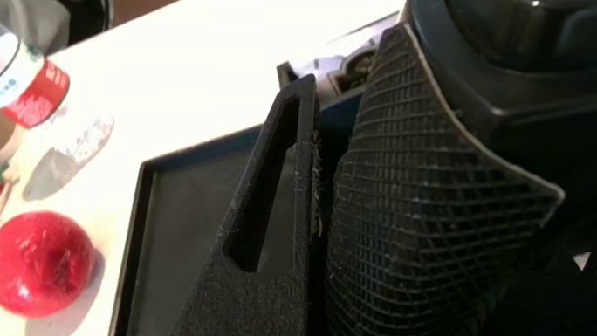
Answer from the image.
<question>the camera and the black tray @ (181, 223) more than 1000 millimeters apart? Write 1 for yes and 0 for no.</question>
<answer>0</answer>
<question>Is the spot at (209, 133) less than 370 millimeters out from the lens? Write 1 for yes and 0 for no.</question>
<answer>0</answer>
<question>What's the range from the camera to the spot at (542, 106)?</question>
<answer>48 millimeters</answer>
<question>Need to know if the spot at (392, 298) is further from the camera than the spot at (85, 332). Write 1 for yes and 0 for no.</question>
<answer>0</answer>
